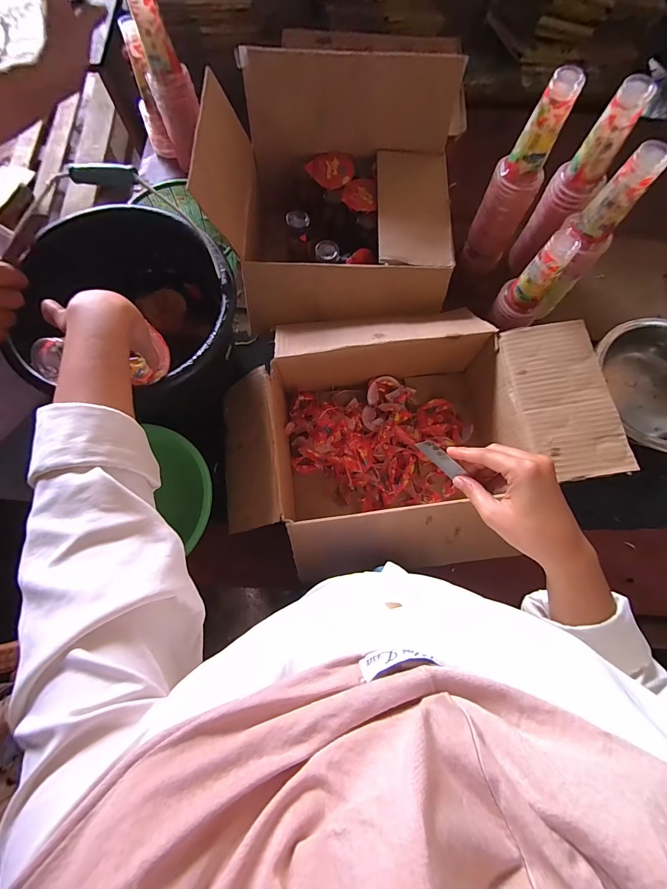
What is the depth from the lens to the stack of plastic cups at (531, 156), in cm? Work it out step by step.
Edge pixels: (573, 66), (471, 271)
Real span across the view ≈ 36.0 cm
Apparent span = √((573 − 471)² + (271 − 66)²) = 229 px
Focal length ≈ 360 px
Distance = focal length × real span / apparent span = 360 × 36.0 / 229 = 56.6 cm
